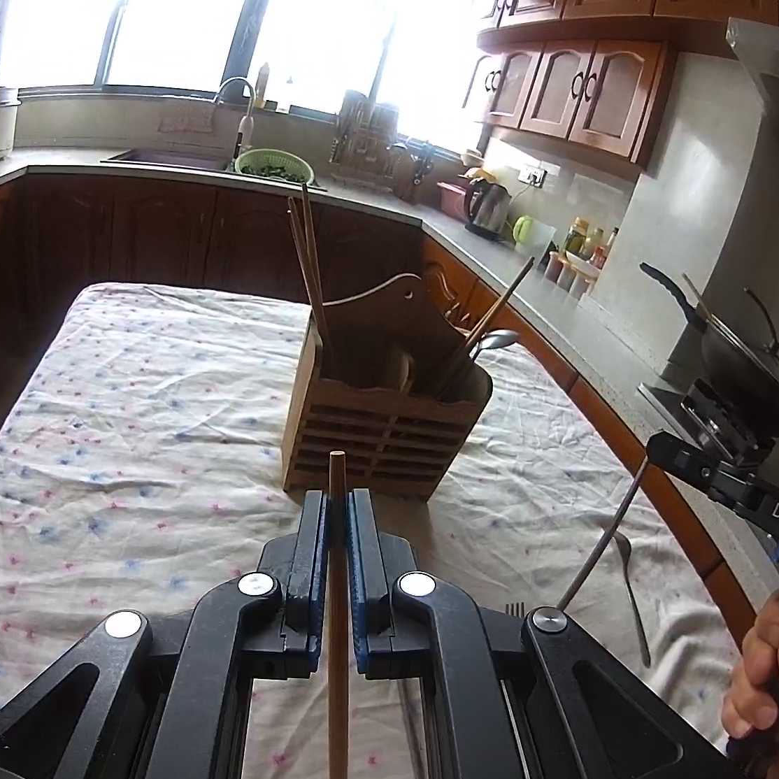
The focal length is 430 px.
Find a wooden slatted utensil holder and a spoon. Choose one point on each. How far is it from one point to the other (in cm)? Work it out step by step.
Wooden slatted utensil holder: pixel (401, 439), depth ~ 34.8 cm
Spoon: pixel (623, 543), depth ~ 38.9 cm
Gap across the image ~ 30.7 cm
Depth gap = 38.9 - 34.8 = 4.1 cm
Distance = sqrt(gap across the image**2 + depth gap**2) = sqrt(30.7**2 + 4.1**2) = 31.0 cm
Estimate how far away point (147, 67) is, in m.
1.487
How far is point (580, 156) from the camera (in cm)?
121.2
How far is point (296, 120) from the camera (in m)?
1.618
